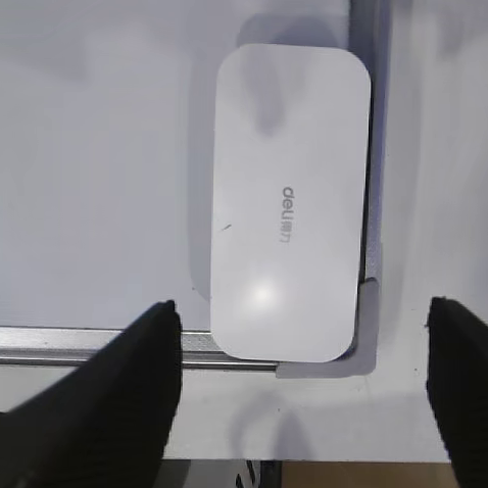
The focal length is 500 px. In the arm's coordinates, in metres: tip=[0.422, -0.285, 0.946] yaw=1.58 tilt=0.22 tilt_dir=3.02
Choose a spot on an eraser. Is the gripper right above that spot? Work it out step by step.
Eraser: pixel (289, 200)
Where the gripper would land: (293, 247)
Error right in the image ≈ -0.001 m
Error up in the image ≈ 0.019 m
Image right, in the arm's axes = (cos(yaw), sin(yaw)) = (cos(1.58), sin(1.58)) = (-0.009, 1.000)
Image up, in the arm's axes = (-sin(yaw), cos(yaw)) = (-1.000, -0.009)
Move = error right * image right + error up * image up = -0.001 * (-0.009, 1.000) + 0.019 * (-1.000, -0.009) = (-0.019, -0.001) m
Target = tip + move = (0.422, -0.285) + (-0.019, -0.001) = (0.403, -0.286) m
Distance to move = sqrt((-0.019)^2 + (-0.001)^2) = 0.019 m
Lined up (within 0.02 m)? 0.019 < 0.02, so yes
